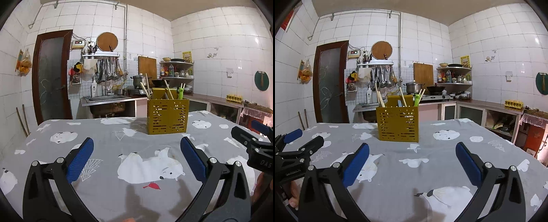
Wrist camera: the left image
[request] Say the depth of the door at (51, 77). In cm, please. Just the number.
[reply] 112
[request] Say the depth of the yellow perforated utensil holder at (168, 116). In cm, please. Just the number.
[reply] 36
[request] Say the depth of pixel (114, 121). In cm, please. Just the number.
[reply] 49
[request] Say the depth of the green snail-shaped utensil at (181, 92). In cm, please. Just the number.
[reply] 41
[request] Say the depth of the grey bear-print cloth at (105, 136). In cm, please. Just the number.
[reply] 35
